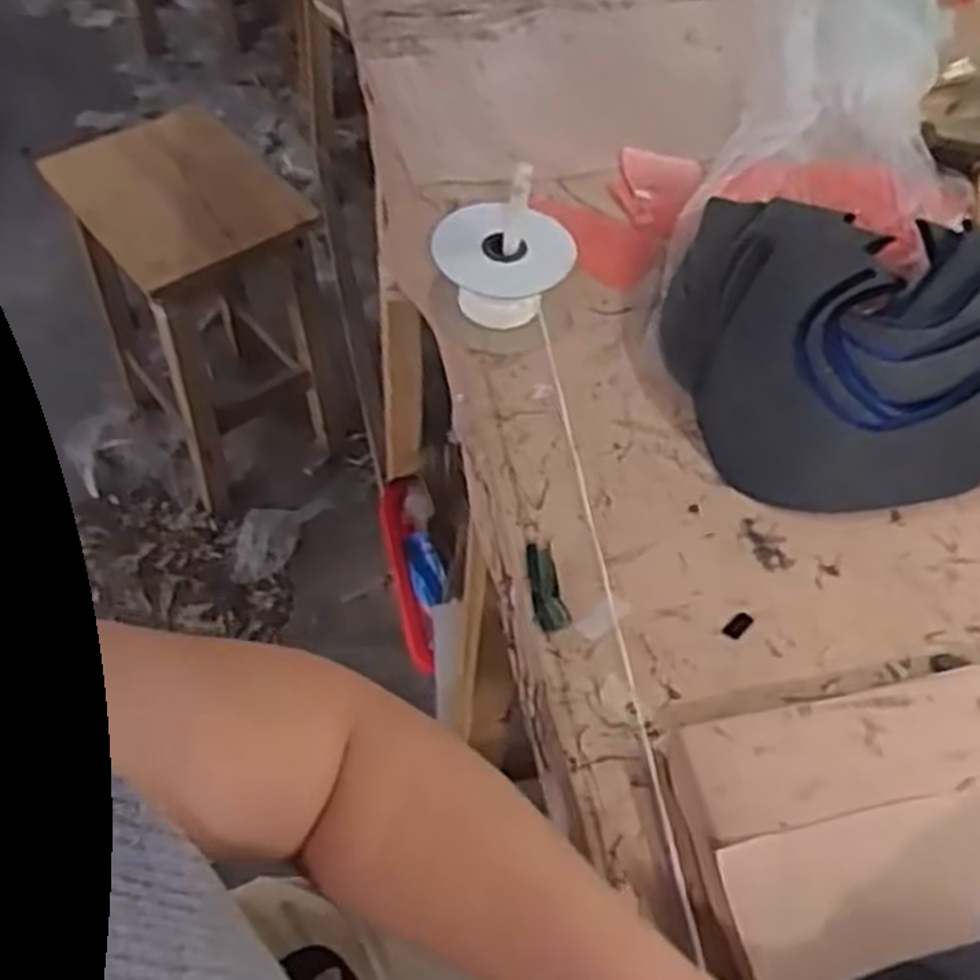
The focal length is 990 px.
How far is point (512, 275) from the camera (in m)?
0.64
